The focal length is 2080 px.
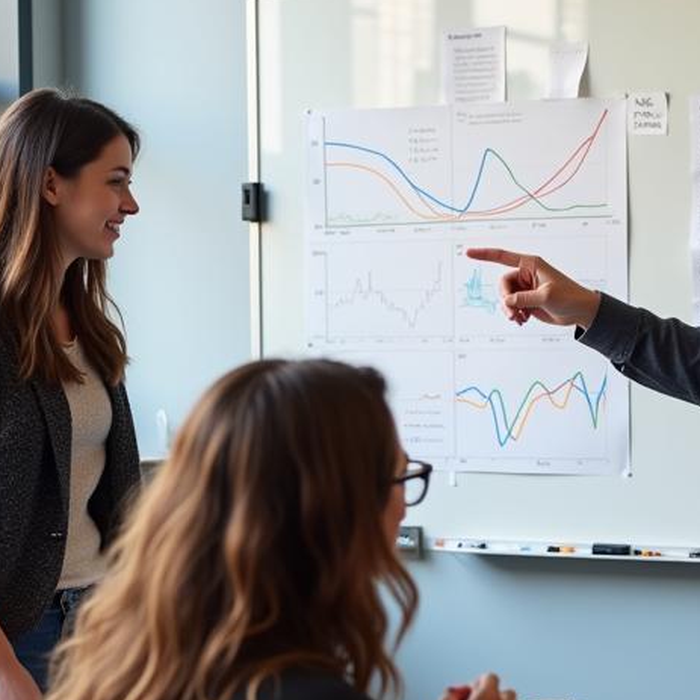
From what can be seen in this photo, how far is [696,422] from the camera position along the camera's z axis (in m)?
4.15

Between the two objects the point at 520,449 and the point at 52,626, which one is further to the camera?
the point at 520,449

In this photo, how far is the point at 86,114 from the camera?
3204mm

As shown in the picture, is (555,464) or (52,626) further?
(555,464)

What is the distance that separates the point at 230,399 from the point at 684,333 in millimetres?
1792

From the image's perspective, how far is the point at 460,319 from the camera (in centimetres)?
441

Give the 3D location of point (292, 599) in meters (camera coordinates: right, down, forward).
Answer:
(-0.05, 0.20, 1.65)

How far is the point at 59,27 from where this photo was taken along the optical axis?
5063 millimetres

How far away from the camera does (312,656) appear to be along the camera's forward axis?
1634 millimetres

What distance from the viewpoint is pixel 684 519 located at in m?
4.16

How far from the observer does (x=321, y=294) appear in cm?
460

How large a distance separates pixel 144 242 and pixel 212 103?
0.36m

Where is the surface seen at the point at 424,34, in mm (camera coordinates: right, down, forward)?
(159, -669, 4467)

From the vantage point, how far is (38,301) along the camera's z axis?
3.09 meters

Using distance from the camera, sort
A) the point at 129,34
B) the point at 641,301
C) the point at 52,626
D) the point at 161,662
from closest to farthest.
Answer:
the point at 161,662
the point at 52,626
the point at 641,301
the point at 129,34

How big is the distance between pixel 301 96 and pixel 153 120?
0.43 m

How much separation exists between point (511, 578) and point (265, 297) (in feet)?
2.82

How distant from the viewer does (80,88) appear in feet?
16.6

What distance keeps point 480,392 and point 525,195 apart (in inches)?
16.7

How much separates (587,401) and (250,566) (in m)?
2.70

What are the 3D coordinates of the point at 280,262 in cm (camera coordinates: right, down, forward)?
(-15, -19, 467)

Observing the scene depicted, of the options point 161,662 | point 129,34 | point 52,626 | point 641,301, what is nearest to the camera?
point 161,662

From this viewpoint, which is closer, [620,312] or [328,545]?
[328,545]
